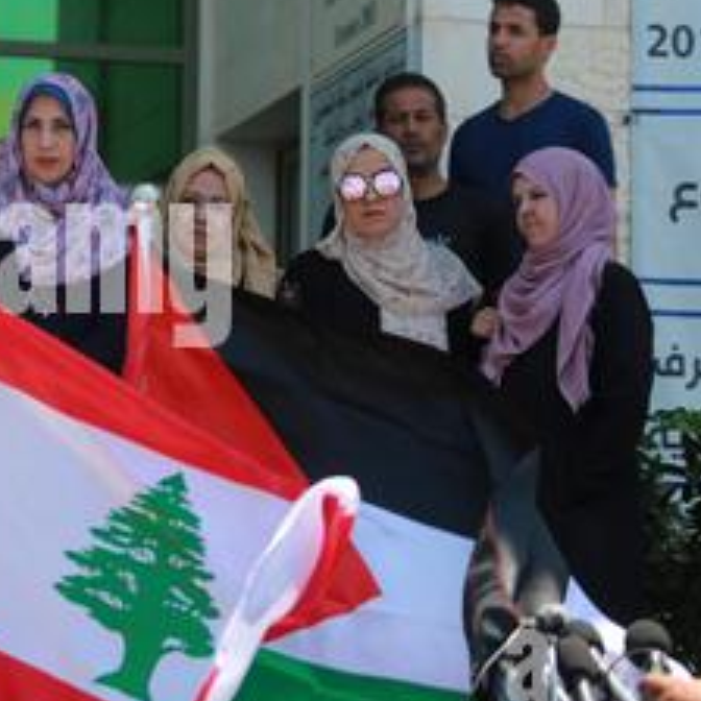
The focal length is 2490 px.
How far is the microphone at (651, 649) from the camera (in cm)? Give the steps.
Edge pixels: (648, 618), (648, 673)
Physical span parallel to the image plane ≈ 9.7 cm
Span in the image = 673 - 618 = 55 px
Distance = focal length * physical span / span in the image = 2490 * 9.7 / 55 = 439.1 cm
